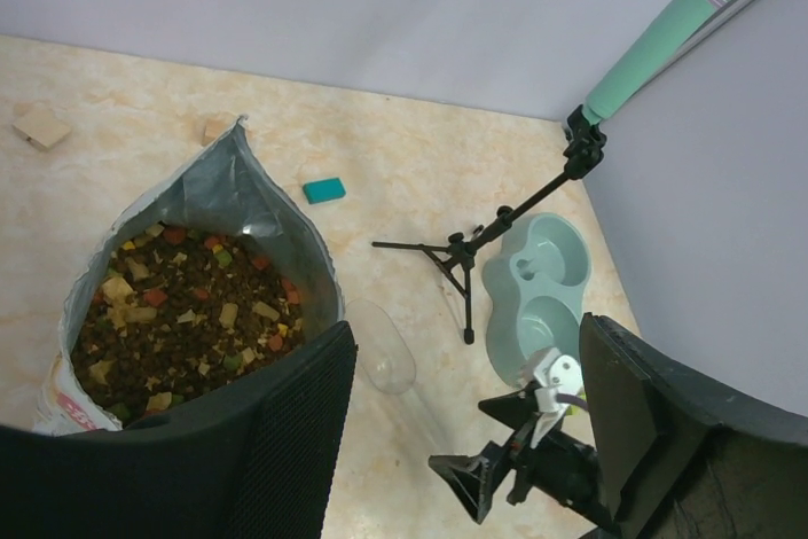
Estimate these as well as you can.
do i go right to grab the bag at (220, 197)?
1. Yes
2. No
2.
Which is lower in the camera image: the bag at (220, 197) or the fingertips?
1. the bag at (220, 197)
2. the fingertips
2.
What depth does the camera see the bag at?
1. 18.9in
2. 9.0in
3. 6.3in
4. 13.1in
4.
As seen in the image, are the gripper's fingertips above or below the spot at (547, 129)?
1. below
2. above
1.
